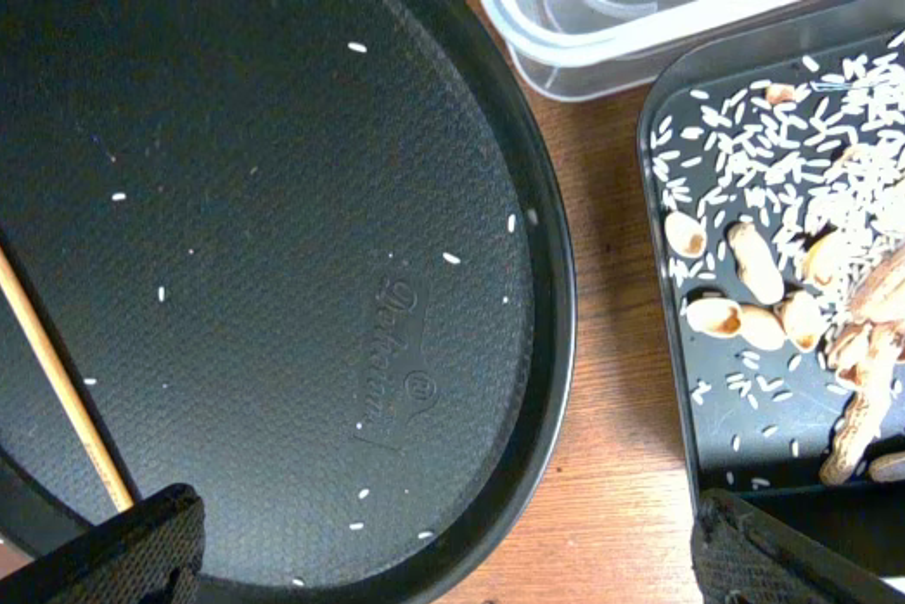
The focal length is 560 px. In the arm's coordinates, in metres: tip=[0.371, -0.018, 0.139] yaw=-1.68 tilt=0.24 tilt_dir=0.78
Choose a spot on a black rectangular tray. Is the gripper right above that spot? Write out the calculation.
Black rectangular tray: pixel (890, 521)
Spot straight below the gripper: (512, 302)
Offset right in the picture: about 0.146 m
Offset up in the picture: about -0.075 m
Picture right, in the arm's axes = (cos(yaw), sin(yaw)) = (cos(-1.68), sin(-1.68)) = (-0.109, -0.994)
Picture up, in the arm's axes = (-sin(yaw), cos(yaw)) = (0.994, -0.109)
Move = offset right * picture right + offset up * picture up = 0.146 * (-0.109, -0.994) + (-0.075) * (0.994, -0.109) = (-0.090, -0.137) m
Goal = tip + move = (0.371, -0.018) + (-0.090, -0.137) = (0.281, -0.155) m
Length of the move = sqrt((-0.090)^2 + (-0.137)^2) = 0.164 m
Lined up (within 0.02 m)? 0.164 >= 0.02, so no
